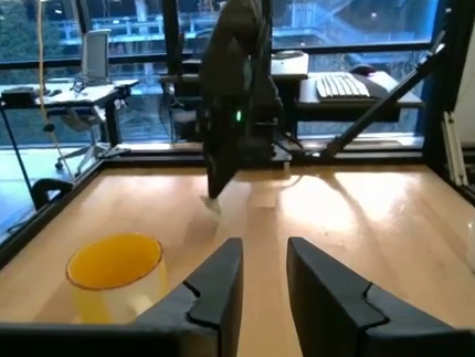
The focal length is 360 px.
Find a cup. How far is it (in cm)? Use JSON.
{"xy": [115, 266], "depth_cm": 35.4}
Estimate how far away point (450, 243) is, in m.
0.498
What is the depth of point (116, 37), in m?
3.018
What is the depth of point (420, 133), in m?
0.832
